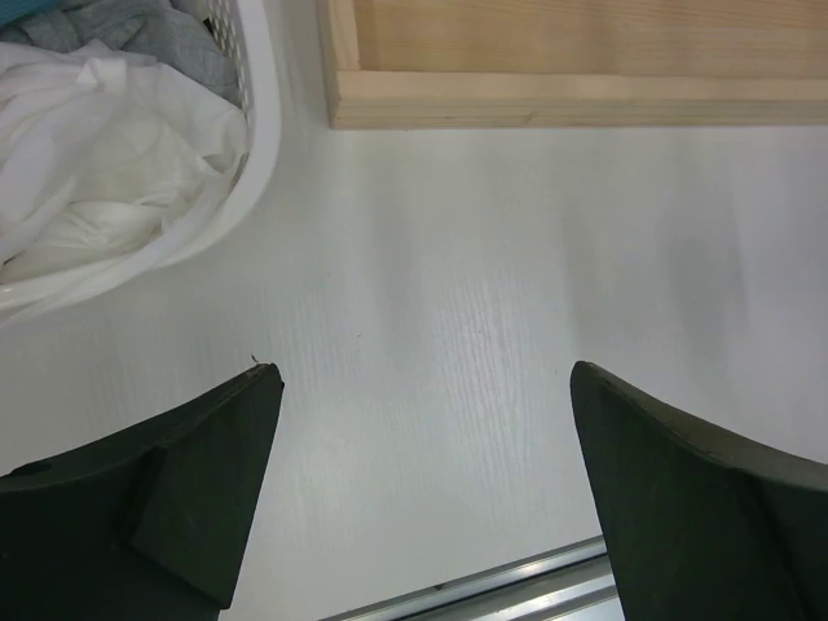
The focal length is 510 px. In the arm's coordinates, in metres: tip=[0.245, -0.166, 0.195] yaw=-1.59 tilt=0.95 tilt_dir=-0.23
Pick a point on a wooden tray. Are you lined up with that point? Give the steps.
Wooden tray: at (679, 80)
Spot straight below the gripper: (347, 356)
Gap right in the picture ≈ 0.210 m
Gap up in the picture ≈ 0.180 m
Picture right, in the arm's axes = (cos(yaw), sin(yaw)) = (cos(-1.59), sin(-1.59)) = (-0.019, -1.000)
Picture up, in the arm's axes = (-sin(yaw), cos(yaw)) = (1.000, -0.019)
Move = gap right × picture right + gap up × picture up = 0.210 × (-0.019, -1.000) + 0.180 × (1.000, -0.019) = (0.176, -0.213) m
New position = tip + move = (0.245, -0.166) + (0.176, -0.213) = (0.421, -0.379) m
Distance to move = √(0.176² + (-0.213)²) = 0.276 m
Lined up (within 0.02 m)? 0.276 ≥ 0.02, so no
